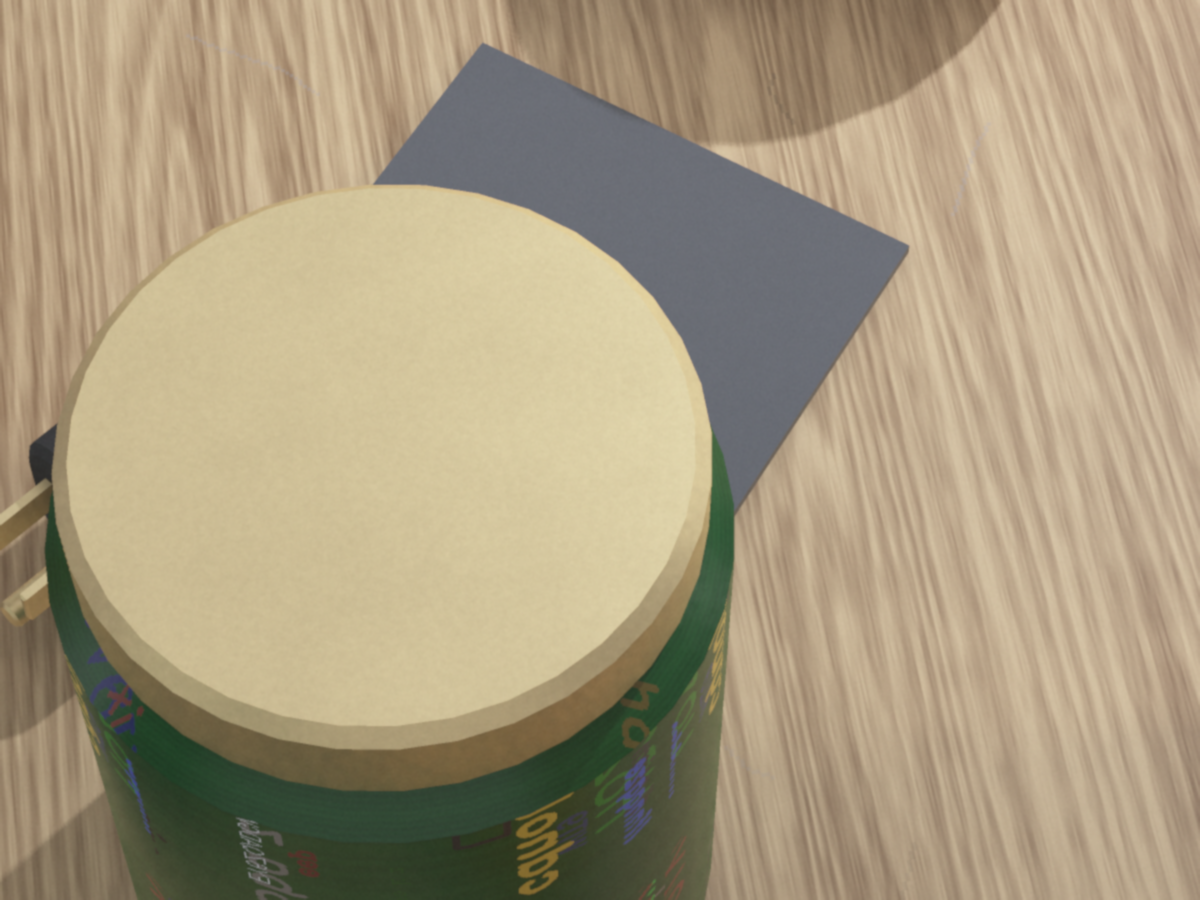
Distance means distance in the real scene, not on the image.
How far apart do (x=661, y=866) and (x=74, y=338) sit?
16.2 cm

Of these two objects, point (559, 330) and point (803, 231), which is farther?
point (803, 231)

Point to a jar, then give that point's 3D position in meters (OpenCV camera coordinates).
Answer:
(396,563), at (-0.024, 0.013, 0.383)

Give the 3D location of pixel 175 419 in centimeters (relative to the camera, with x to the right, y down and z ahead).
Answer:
(-5.1, -0.4, 39.3)

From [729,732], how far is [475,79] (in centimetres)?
13.1

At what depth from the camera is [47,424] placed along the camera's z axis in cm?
53.4

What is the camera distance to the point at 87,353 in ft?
1.31

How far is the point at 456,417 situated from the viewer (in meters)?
0.39

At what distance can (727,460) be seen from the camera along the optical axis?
528 mm

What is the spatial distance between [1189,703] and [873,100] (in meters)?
0.12

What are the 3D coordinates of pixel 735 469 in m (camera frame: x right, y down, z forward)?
(0.022, 0.003, 0.527)

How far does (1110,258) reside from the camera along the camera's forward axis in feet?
1.81

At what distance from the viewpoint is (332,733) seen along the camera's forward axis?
372mm

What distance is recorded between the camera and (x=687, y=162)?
0.56 meters

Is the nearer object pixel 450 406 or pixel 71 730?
pixel 450 406

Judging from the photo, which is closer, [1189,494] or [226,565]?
[226,565]

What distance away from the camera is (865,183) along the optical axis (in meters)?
0.56

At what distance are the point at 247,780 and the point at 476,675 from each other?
1.28 inches
